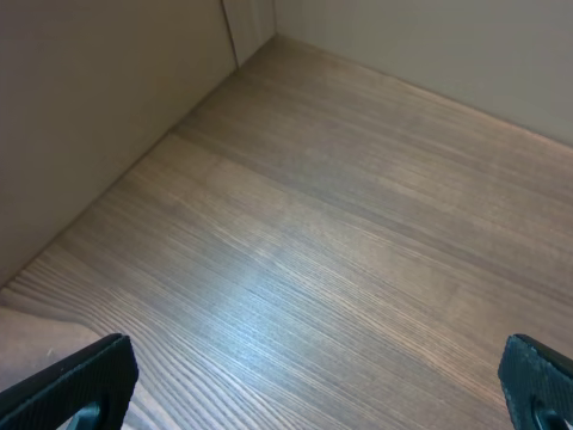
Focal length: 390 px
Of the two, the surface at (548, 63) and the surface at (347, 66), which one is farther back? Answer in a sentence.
Of the surface at (548, 63) and the surface at (347, 66), the one sitting further away is the surface at (347, 66).
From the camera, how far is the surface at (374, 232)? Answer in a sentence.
The surface at (374, 232) is at a depth of 48.7 cm.
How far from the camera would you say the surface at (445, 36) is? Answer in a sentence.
From the viewpoint of this photo, the surface at (445, 36) is 52.5 cm away.
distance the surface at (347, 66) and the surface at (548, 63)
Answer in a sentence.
Measured point to point, the surface at (347, 66) and the surface at (548, 63) are 30.3 cm apart.
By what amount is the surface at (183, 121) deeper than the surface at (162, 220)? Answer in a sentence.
With the surface at (162, 220) set to zero depth, the surface at (183, 121) sits at 9.2 cm.
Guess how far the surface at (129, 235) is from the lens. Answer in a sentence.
Relative to the camera, the surface at (129, 235) sits at a depth of 52.4 cm.
